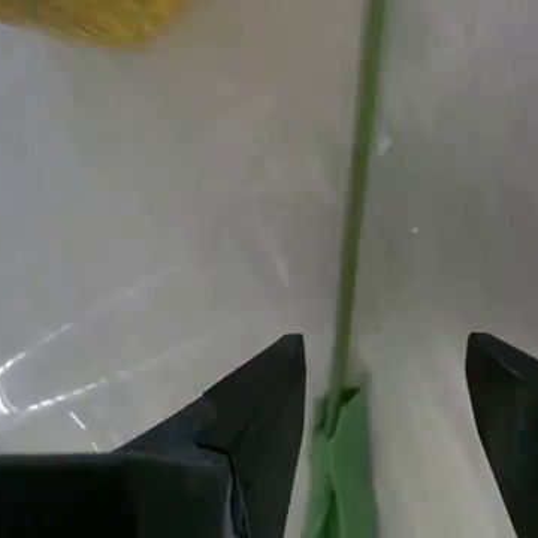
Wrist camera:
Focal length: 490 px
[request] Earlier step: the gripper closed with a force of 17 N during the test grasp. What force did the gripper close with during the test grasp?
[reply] It closed with a force of 17 N.
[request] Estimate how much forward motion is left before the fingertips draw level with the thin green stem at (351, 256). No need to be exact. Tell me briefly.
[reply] It's 3 cm.
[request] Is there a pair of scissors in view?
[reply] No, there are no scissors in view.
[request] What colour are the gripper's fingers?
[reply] Black
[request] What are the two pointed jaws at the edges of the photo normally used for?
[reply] Gripping and holding objects
